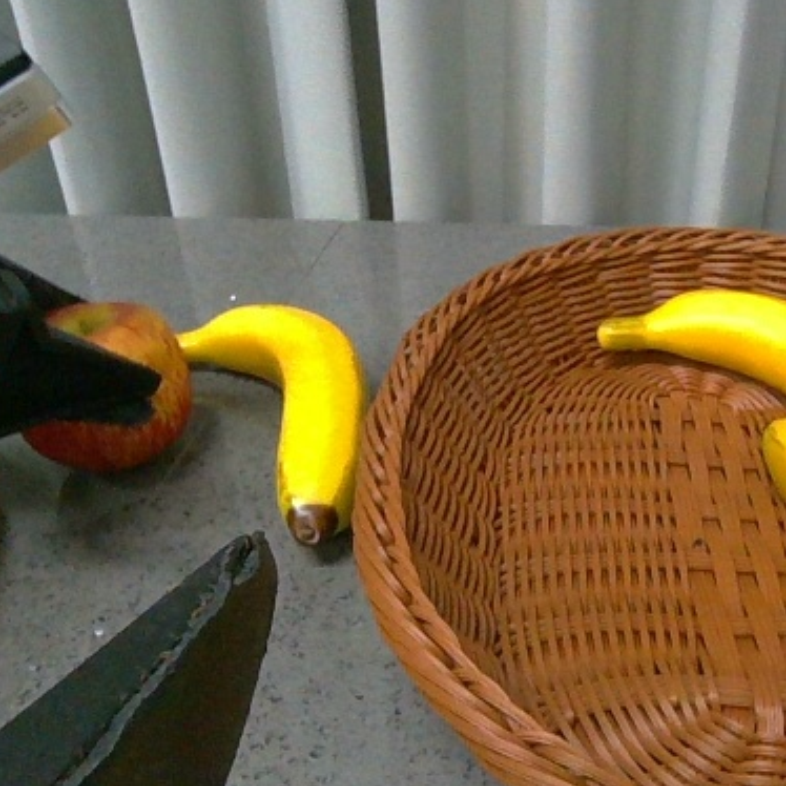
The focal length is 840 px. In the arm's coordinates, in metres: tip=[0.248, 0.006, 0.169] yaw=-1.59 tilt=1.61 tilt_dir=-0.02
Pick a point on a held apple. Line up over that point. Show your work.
Held apple: pixel (116, 446)
Where the gripper would land: below the picture
Gap right in the picture ≈ -0.176 m
Gap up in the picture ≈ 0.205 m
Picture right, in the arm's axes = (cos(yaw), sin(yaw)) = (cos(-1.59), sin(-1.59)) = (-0.019, -1.000)
Picture up, in the arm's axes = (-sin(yaw), cos(yaw)) = (1.000, -0.019)
Move = gap right × picture right + gap up × picture up = -0.176 × (-0.019, -1.000) + 0.205 × (1.000, -0.019) = (0.208, 0.172) m
Goal = tip + move = (0.248, 0.006) + (0.208, 0.172) = (0.456, 0.178) m
Length of the move = √(0.208² + 0.172²) = 0.270 m
Already lined up (within 0.02 m)? 0.270 ≥ 0.02, so no
